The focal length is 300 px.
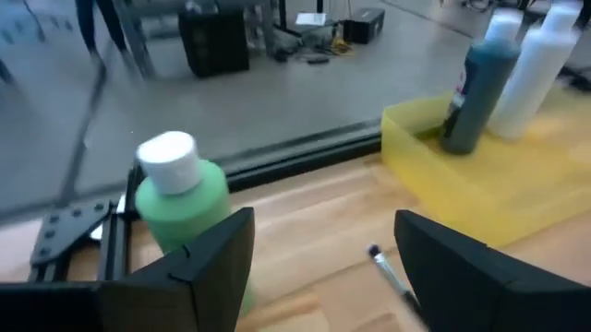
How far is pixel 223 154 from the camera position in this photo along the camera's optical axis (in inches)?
67.93

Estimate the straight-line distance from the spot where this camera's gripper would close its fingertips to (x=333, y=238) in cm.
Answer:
18.9

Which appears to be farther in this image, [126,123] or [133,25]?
[133,25]

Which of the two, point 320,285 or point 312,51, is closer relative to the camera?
point 320,285

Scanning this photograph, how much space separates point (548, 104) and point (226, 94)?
2081mm

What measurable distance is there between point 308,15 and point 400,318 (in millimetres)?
3316

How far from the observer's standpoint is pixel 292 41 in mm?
2867

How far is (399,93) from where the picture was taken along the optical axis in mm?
2137

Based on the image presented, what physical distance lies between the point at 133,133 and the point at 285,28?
1.84 meters

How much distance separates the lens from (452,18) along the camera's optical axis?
323.9 cm

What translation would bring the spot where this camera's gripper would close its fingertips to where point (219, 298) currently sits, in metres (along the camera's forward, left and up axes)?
(-0.036, 0.030, -0.013)

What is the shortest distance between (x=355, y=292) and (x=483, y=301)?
201mm

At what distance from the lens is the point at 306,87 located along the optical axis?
7.486 ft

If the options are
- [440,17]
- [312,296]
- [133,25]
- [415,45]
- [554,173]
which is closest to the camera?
[312,296]

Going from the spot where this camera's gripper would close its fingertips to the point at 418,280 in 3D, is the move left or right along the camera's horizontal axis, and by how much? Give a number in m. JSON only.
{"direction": "right", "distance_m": 0.026}

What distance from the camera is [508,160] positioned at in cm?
39.3

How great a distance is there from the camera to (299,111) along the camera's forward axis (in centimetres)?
203.0

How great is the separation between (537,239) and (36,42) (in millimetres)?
4476

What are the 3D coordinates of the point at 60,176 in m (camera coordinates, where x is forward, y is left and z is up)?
(1.639, 1.316, -0.042)

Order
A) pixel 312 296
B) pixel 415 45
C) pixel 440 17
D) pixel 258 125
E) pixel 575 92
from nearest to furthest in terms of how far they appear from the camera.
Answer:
pixel 312 296, pixel 575 92, pixel 258 125, pixel 415 45, pixel 440 17

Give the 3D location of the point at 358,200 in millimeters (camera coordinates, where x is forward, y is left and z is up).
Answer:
(326, -66, -34)

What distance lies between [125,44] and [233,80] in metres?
1.36

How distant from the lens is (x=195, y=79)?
245.2 cm

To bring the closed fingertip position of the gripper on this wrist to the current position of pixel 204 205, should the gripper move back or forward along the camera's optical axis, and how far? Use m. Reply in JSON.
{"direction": "forward", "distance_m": 0.045}

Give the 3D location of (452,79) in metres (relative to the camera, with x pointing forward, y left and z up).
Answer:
(2.240, -1.160, 0.673)

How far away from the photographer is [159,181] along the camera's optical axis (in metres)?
0.14

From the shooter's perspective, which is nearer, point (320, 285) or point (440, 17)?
point (320, 285)
